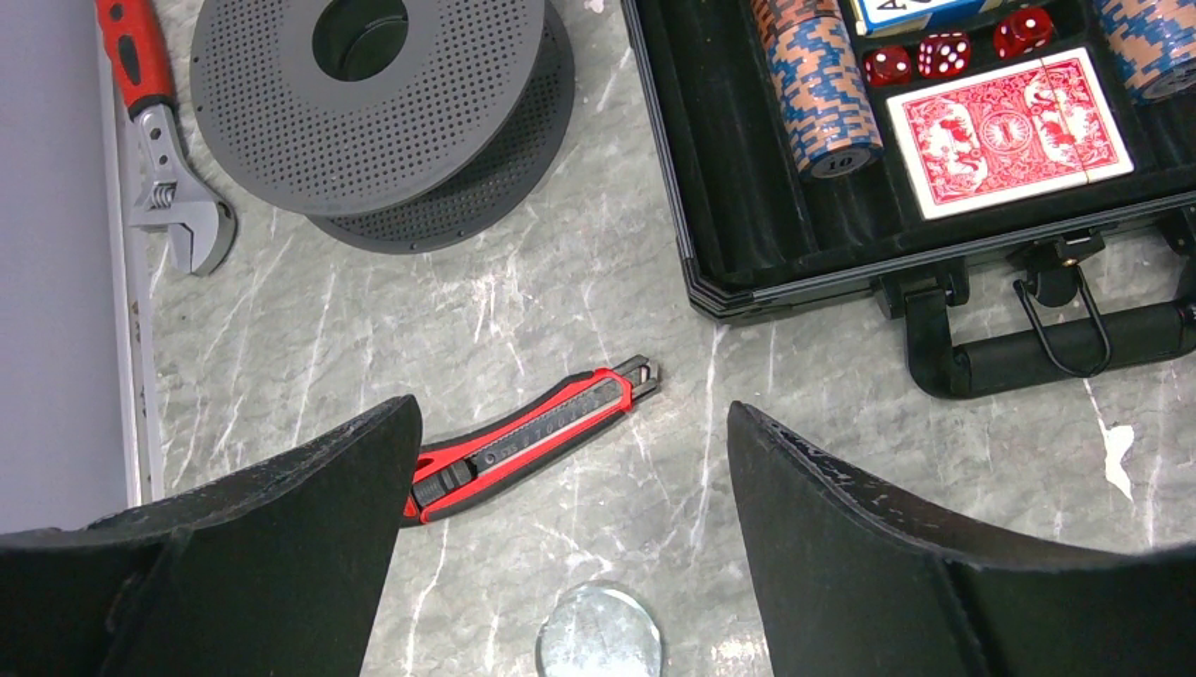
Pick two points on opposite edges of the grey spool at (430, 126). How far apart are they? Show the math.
True size ≈ 19.6 cm
Edge pixels: (199, 126), (566, 126)
Size in pixels = 566 - 199 = 367 px
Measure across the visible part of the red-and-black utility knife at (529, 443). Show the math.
True size ≈ 3.1 cm
Edge pixels: (515, 414), (540, 467)
Size in pixels = √((540 - 515)² + (467 - 414)²) = 59 px
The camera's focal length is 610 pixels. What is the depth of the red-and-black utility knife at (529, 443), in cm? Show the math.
Distance = focal length · true size / size in pixels = 610 · 3.1 / 59 = 32.1 cm
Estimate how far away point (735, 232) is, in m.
0.309
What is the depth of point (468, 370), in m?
0.342
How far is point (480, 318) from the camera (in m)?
0.346
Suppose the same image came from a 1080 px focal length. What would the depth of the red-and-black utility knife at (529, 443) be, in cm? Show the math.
Distance = focal length · true size / size in pixels = 1080 · 3.1 / 59 = 56.7 cm
